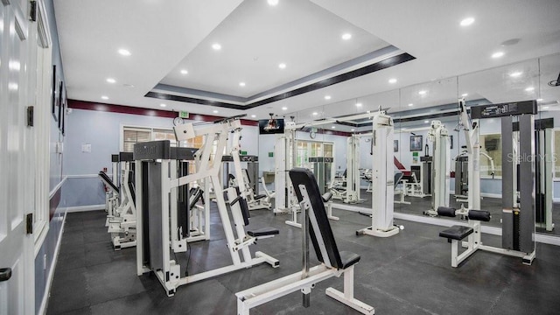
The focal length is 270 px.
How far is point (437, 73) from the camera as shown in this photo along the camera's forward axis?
189 inches

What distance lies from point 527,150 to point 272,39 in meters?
3.75

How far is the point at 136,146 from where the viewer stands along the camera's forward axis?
118 inches

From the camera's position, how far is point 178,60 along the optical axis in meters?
4.11

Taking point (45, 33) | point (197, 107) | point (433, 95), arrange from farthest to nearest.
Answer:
point (197, 107)
point (433, 95)
point (45, 33)

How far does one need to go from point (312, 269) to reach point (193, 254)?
214cm

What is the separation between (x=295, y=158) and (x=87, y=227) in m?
4.37

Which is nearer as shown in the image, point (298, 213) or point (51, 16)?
point (51, 16)

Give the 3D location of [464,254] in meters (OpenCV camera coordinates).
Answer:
(2.40, 1.26, 3.49)

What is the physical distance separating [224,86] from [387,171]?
4.27 m

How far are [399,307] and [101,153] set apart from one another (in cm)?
763

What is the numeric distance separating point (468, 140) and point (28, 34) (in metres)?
4.84

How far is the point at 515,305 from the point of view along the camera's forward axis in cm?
239

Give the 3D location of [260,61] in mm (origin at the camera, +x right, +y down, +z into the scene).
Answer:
(-362, -1760, 4918)

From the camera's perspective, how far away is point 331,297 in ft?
8.25

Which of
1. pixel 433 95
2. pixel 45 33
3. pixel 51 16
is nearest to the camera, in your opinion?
pixel 45 33

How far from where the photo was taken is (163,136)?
8.32 m

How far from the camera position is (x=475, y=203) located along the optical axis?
4.04m

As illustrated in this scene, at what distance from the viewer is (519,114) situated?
3471 millimetres

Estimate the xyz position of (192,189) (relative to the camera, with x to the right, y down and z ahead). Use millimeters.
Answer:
(-1585, 582, 4875)

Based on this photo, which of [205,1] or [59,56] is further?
[59,56]

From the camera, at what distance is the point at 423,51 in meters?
3.80

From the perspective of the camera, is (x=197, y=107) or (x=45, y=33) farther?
(x=197, y=107)
